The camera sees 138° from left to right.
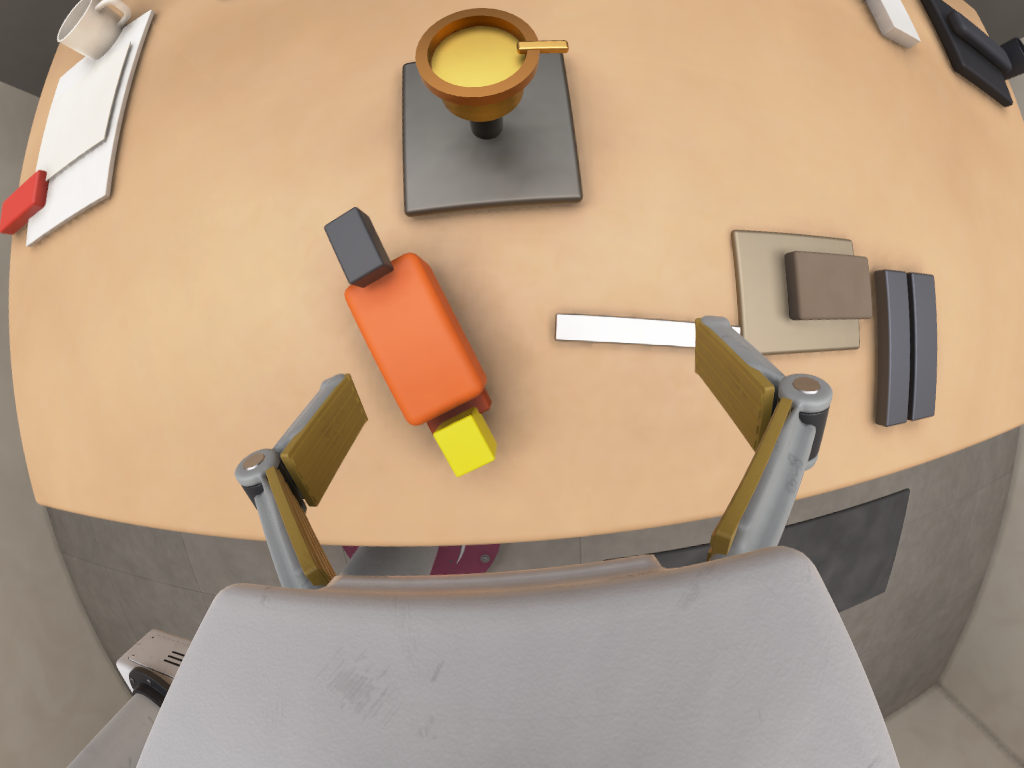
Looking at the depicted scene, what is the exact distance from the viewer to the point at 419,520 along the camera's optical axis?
34.8 centimetres

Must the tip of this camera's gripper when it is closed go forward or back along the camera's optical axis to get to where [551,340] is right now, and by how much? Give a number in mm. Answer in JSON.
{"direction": "forward", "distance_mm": 157}

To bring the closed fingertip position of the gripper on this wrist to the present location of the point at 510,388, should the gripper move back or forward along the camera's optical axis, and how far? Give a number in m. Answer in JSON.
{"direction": "forward", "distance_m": 0.161}

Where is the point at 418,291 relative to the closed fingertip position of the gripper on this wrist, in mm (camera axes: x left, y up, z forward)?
(65, 55, 99)

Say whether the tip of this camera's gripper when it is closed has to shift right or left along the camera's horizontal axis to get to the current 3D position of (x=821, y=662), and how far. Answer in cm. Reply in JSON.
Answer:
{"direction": "right", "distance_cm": 3.0}

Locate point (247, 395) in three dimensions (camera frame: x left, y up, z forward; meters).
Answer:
(0.240, -0.010, 0.336)

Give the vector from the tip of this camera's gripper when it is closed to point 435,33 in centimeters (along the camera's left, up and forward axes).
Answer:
(4.9, 20.1, 1.7)

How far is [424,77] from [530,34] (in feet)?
0.222

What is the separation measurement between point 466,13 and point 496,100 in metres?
0.068

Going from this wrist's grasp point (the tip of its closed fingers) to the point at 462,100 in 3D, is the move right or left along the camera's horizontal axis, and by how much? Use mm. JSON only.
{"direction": "left", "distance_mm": 31}

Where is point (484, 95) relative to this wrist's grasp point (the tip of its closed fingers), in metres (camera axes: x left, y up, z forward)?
(0.019, 0.151, 0.023)

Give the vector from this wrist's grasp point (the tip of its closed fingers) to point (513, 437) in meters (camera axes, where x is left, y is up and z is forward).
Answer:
(0.002, -0.048, 0.166)

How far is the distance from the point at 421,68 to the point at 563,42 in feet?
0.272

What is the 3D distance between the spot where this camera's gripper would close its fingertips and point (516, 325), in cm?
16.1

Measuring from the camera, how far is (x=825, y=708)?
26 millimetres

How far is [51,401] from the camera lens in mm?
339

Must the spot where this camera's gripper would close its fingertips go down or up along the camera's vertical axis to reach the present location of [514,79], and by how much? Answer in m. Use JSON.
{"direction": "up", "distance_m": 0.162}

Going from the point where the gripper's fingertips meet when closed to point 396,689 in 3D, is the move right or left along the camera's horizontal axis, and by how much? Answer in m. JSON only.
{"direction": "left", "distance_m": 0.017}

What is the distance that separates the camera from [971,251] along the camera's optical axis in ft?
1.016

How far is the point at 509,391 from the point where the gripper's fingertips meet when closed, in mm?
162
